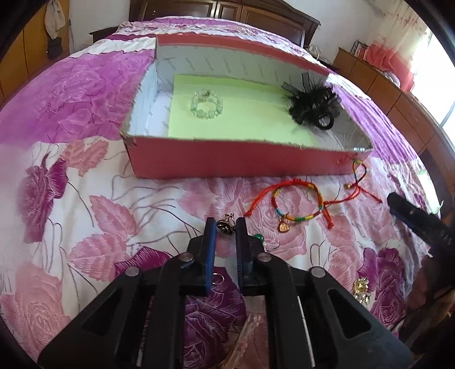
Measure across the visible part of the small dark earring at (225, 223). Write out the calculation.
Physical size ≈ 1.5 cm
Edge pixels: (225, 214), (226, 234)
Size in the image = √((226 - 225)² + (234 - 214)²) = 20 px
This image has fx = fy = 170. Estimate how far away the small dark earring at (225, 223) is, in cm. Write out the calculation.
Distance from the camera = focal length × physical size / size in the image = 170 × 1.5 / 20 = 12.8 cm
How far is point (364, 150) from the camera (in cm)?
15.4
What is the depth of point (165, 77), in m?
0.20
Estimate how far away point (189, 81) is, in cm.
21.5
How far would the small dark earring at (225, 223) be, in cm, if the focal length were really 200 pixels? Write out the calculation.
Distance from the camera = focal length × physical size / size in the image = 200 × 1.5 / 20 = 15.0 cm
